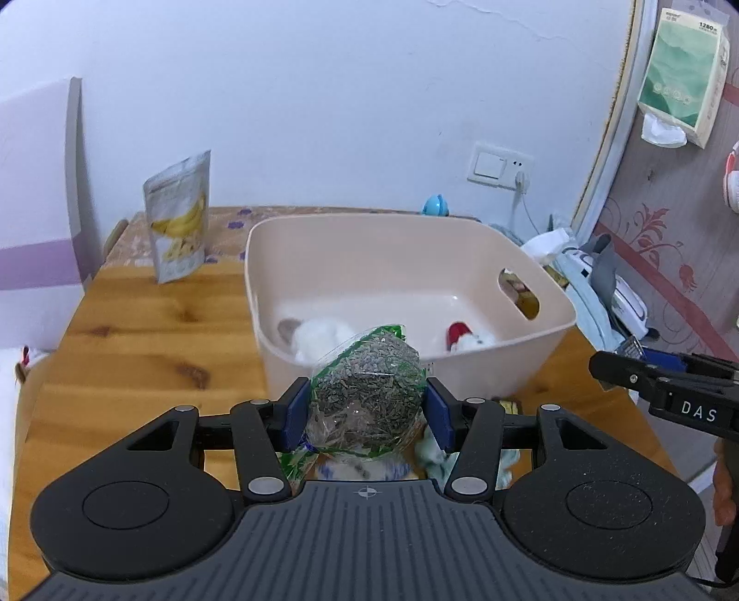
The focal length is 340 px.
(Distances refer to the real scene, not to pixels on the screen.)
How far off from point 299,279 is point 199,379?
15.9 cm

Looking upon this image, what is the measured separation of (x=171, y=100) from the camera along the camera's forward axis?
445 mm

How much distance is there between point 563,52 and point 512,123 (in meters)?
0.233

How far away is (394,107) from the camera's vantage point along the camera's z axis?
56.4cm

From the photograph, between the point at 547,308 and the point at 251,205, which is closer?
the point at 547,308

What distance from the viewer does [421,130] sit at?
23.76 inches

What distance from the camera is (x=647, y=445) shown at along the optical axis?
0.305 m

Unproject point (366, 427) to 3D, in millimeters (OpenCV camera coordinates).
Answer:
(-1, 50, 133)

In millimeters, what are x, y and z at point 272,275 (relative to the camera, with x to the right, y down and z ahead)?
(-105, -30, 369)

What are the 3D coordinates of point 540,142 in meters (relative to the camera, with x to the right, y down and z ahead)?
(0.402, -0.373, 0.668)

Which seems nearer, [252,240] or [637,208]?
[252,240]

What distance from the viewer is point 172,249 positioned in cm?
38.8

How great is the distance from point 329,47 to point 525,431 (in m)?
0.612

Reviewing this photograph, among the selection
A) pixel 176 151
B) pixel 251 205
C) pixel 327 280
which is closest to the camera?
pixel 327 280

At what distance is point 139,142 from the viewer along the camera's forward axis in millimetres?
469

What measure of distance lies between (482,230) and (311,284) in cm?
22.4

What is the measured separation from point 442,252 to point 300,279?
0.181 m

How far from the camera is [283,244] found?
354 mm

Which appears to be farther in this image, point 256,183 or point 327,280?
point 256,183

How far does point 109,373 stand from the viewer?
0.918ft

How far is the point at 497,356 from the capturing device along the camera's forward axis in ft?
0.811

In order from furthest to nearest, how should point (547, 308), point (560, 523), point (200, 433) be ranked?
point (547, 308) > point (200, 433) > point (560, 523)

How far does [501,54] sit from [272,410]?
29.03 inches
